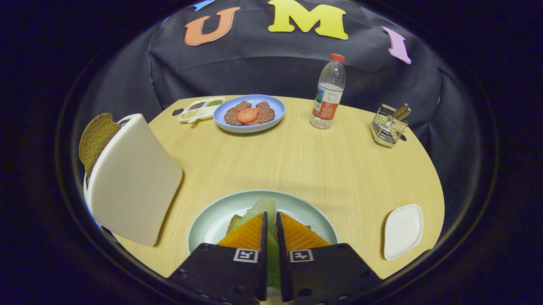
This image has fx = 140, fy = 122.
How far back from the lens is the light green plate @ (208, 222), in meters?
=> 0.160 m
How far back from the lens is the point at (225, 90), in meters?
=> 0.592 m
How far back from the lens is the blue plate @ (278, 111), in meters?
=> 0.393 m
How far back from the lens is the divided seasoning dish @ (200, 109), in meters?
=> 0.399 m
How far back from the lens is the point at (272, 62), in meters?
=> 0.473 m
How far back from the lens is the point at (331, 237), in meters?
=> 0.145 m
